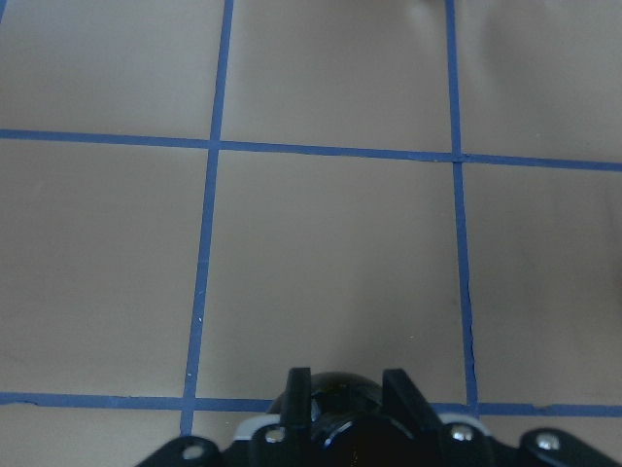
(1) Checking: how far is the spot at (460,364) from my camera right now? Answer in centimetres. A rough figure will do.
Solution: approximately 40 cm
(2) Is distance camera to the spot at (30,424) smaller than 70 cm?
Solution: yes
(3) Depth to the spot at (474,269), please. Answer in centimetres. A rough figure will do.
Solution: approximately 43 cm
